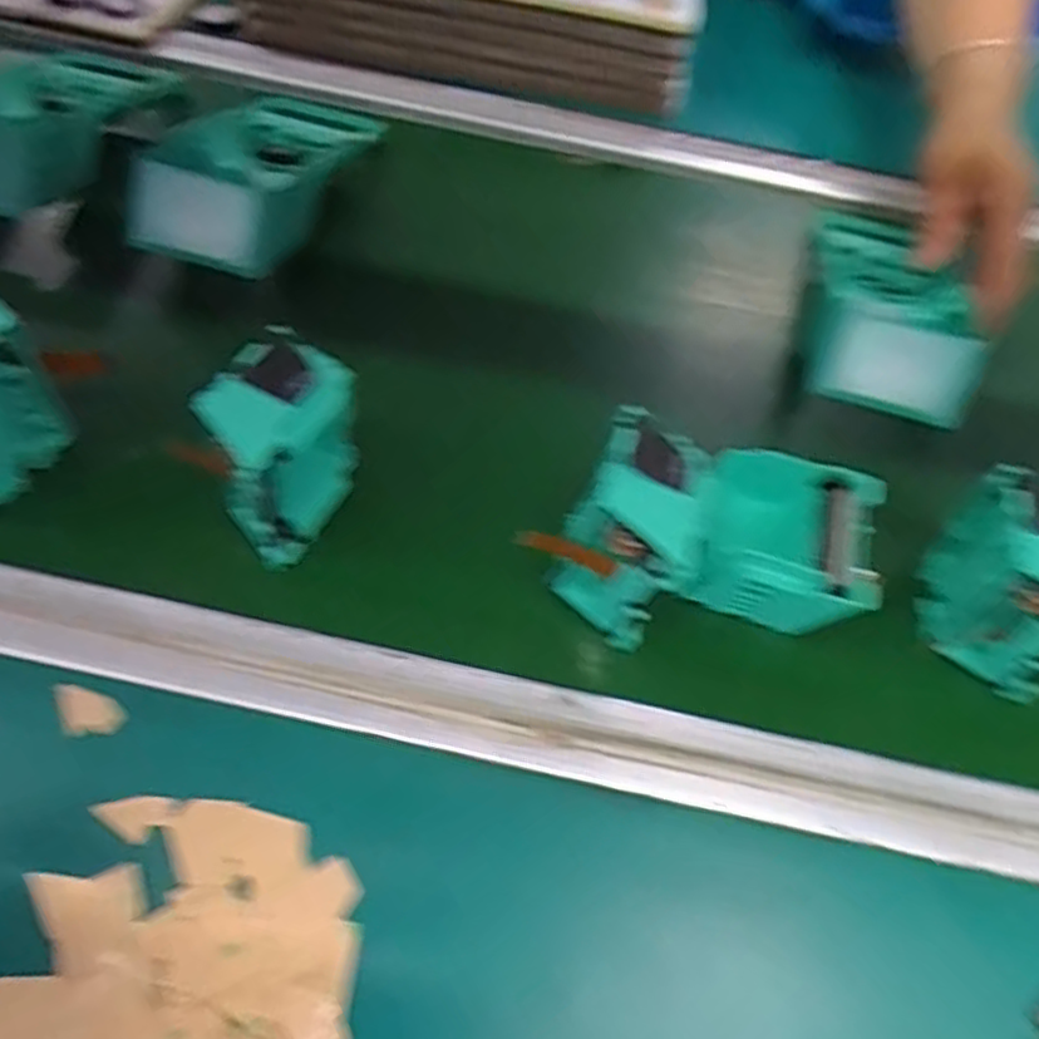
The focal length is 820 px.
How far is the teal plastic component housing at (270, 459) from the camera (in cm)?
36.0
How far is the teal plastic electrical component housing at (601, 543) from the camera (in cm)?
35.5
